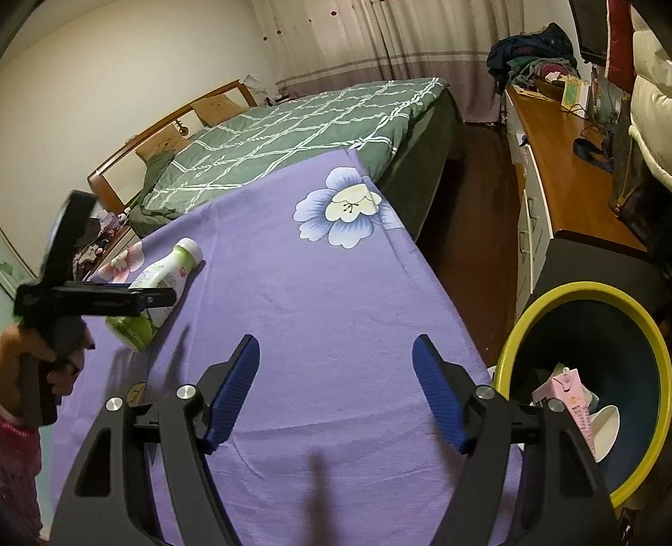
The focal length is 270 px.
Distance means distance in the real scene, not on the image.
1. Quick check: how far is pixel (452,253) from pixel (283,52)?
120.6 inches
2. So how far away from us is pixel (356,96) in this picture?
59.4 inches
3. For the log: distance between pixel (312,58) and pixel (479,463)?
134.2 inches
4. Taking 70 inches as the threshold, is pixel (283,52) beyond it from the camera? (Y/N)
Y
5. Give the depth of pixel (363,426) relative to the camera.
5.5 inches
6. Less than 4 inches between the lens and pixel (417,275)? (Y/N)
N
